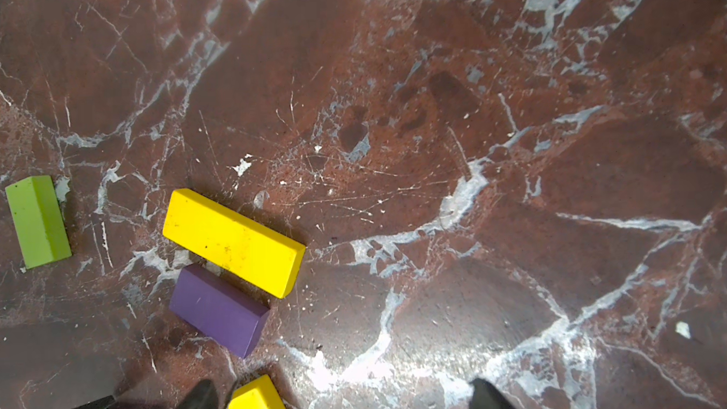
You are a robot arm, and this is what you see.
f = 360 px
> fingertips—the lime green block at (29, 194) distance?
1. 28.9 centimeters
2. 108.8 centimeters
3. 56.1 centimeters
1
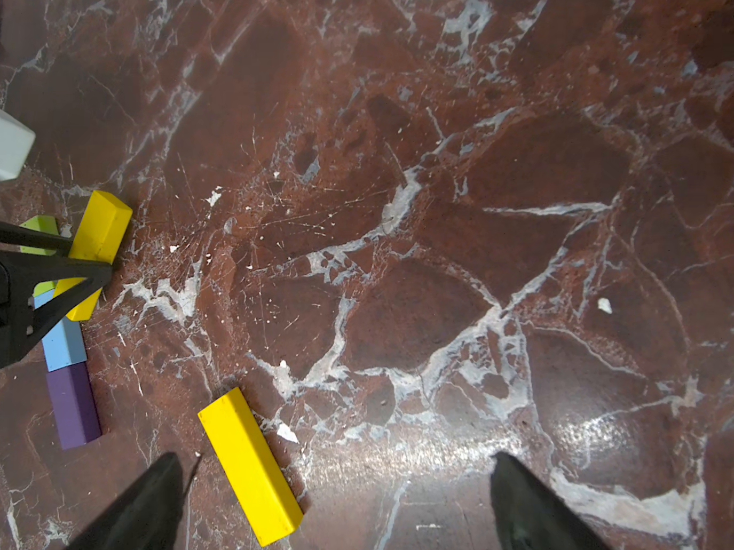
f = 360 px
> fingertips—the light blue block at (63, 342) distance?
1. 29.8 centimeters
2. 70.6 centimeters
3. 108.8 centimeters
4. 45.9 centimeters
1
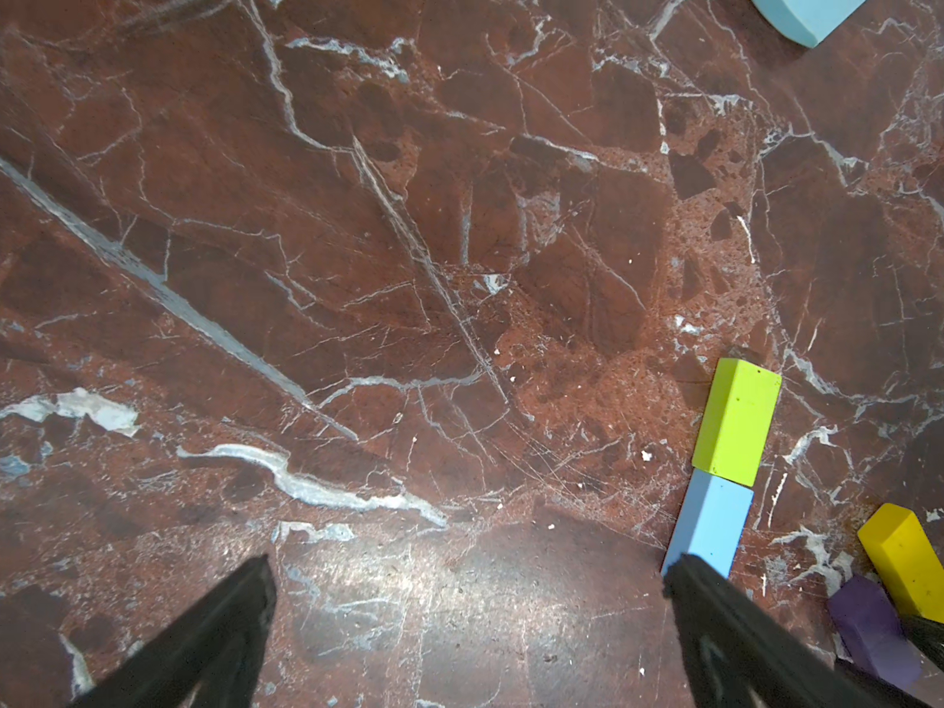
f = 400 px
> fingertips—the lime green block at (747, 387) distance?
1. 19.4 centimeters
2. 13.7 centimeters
1
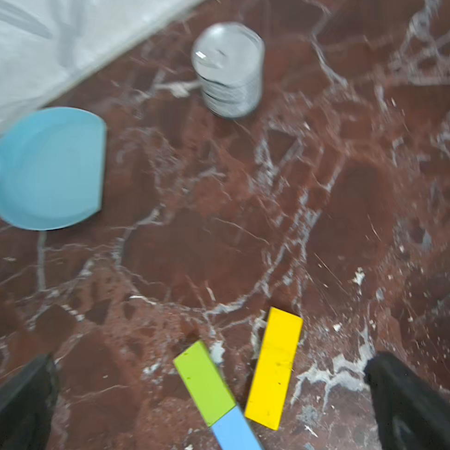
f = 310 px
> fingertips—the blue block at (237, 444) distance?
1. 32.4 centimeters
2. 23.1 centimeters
2
